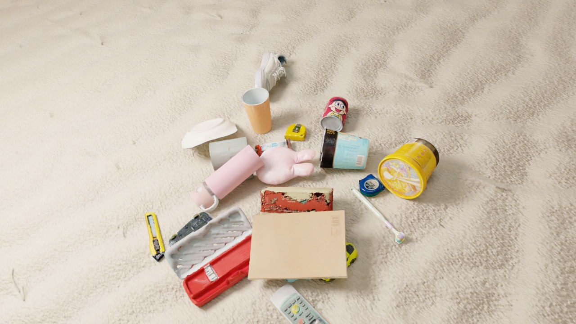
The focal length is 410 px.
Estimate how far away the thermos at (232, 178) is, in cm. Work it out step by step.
Opposite edges: (197, 205), (256, 152)
Actual span across the line of sight ≈ 20.1 cm
Span in the image = sqrt((256 - 197)^2 + (205 - 152)^2) = 79 px
Depth = focal length * actual span / span in the image = 410 * 20.1 / 79 = 104.3 cm
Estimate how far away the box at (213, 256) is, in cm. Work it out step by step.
Opposite edges: (175, 273), (251, 225)
Actual span across the line of sight ≈ 20.2 cm
Span in the image = sqrt((251 - 175)^2 + (273 - 225)^2) = 90 px
Depth = focal length * actual span / span in the image = 410 * 20.2 / 90 = 92.0 cm
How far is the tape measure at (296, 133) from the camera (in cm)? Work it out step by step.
Opposite edges: (285, 133), (306, 133)
Actual span across the line of sight ≈ 6.1 cm
Span in the image = 306 - 285 = 21 px
Depth = focal length * actual span / span in the image = 410 * 6.1 / 21 = 119.1 cm
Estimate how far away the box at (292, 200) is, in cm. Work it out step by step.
Opposite edges: (260, 199), (332, 199)
Actual span across the line of sight ≈ 17.1 cm
Span in the image = 332 - 260 = 72 px
Depth = focal length * actual span / span in the image = 410 * 17.1 / 72 = 97.4 cm
